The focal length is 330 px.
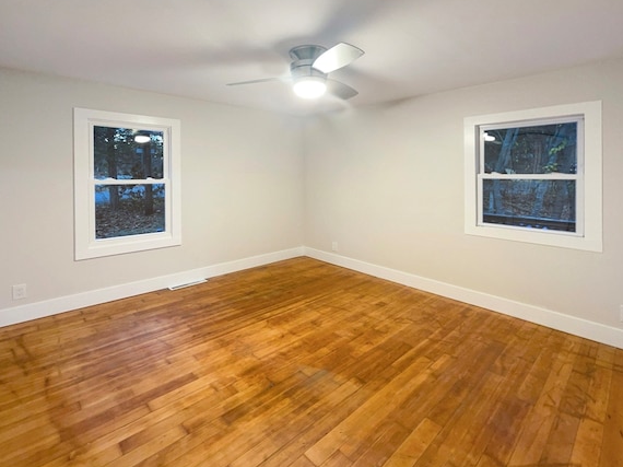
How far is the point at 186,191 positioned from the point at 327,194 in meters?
2.14

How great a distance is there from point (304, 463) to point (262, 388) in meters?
0.64

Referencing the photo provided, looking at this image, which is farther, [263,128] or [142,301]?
[263,128]

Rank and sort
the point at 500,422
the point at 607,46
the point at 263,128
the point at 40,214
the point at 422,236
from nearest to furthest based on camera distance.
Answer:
the point at 500,422 < the point at 607,46 < the point at 40,214 < the point at 422,236 < the point at 263,128

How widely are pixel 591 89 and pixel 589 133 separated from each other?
1.20 feet

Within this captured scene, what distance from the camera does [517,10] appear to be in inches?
79.2

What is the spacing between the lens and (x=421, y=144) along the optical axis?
402 centimetres

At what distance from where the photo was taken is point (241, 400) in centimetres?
206

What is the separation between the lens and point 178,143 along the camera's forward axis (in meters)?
4.03

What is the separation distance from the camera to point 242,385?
221 cm

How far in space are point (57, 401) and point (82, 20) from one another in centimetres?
240

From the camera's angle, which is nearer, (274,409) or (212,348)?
(274,409)

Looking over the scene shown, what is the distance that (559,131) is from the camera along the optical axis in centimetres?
320

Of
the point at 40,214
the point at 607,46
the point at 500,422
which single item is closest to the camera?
the point at 500,422

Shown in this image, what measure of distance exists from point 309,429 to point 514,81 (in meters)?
3.51

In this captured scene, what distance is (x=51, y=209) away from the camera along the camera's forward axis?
3.17 metres

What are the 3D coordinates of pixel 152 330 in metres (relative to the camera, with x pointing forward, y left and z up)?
(2.95, 1.44, -0.88)

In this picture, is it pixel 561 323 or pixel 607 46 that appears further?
pixel 561 323

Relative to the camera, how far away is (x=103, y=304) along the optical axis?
3499 millimetres

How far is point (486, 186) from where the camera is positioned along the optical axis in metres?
3.69

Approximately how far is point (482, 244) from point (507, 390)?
1.76 meters

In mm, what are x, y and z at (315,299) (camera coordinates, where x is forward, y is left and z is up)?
(3786, -37, -744)

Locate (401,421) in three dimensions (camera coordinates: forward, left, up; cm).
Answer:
(193, -51, -108)
